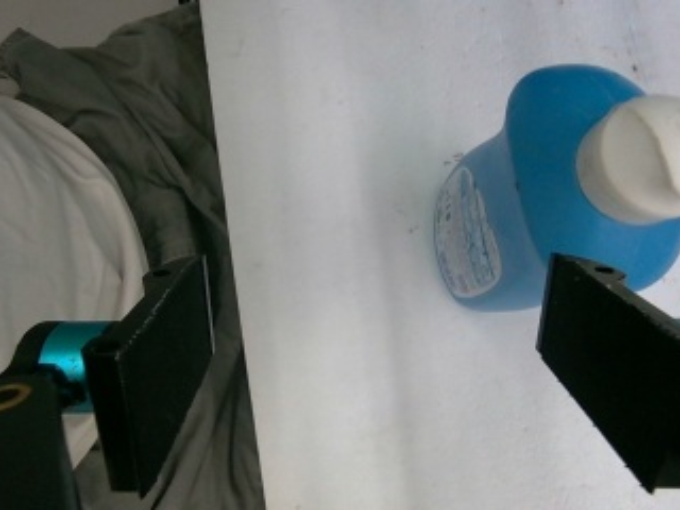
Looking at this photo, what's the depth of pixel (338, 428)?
11.6 in
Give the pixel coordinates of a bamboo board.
can't see any bamboo board
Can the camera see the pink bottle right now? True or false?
false
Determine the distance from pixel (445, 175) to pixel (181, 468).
11.1 in
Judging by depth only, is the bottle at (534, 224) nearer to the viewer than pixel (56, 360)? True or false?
false
